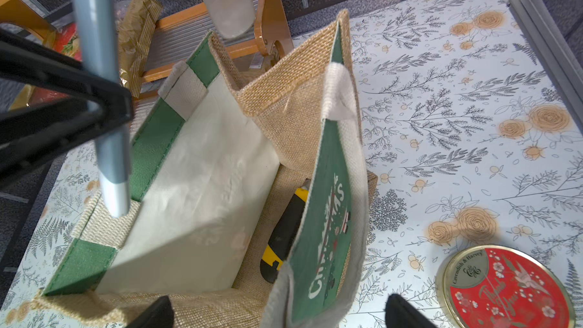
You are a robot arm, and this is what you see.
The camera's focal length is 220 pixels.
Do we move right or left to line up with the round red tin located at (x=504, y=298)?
right
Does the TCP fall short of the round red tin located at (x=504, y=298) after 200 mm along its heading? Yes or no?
No
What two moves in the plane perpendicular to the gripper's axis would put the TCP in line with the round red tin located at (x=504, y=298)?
Right 232 mm, down 108 mm
